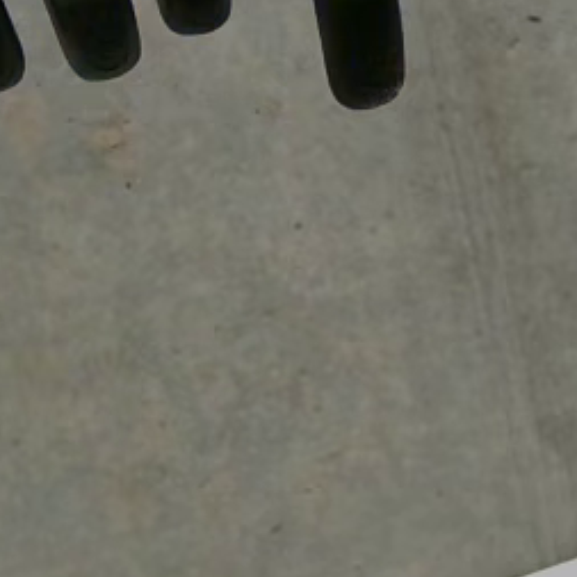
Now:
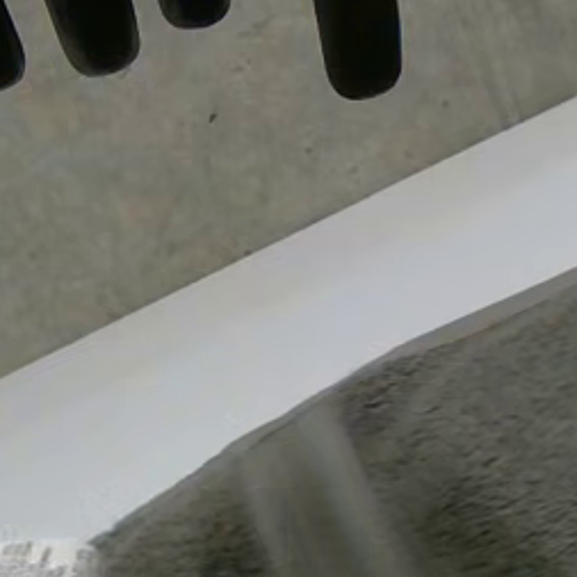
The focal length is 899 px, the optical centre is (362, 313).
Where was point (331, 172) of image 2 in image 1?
out of view
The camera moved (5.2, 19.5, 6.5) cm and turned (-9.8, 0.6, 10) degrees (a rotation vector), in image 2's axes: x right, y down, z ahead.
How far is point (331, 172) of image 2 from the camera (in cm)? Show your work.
Match in image 1: out of view, so can't triangulate
Estimated depth ~ 66.1 cm
